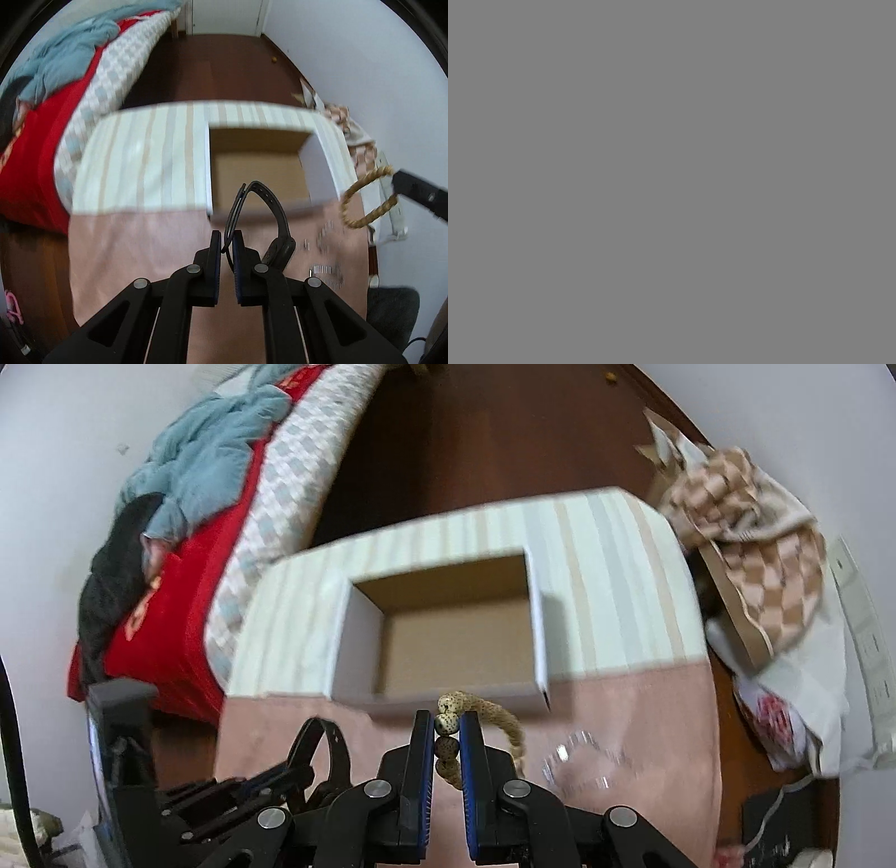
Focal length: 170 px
From where the camera is, is the spot at pixel column 93, row 139 the more distant one compared to the pink tablecloth @ column 134, row 252?
yes

Need depth of the spot at pixel column 266, row 241 from the camera. I need it in inches.
9.4

Looking at this photo, what's the depth of the open cardboard box @ column 258, row 171? I need it in inches.
10.9

Please compare the spot at pixel column 187, row 67 and the black watch @ column 263, row 219 and say which is nearer to the camera.
black watch @ column 263, row 219

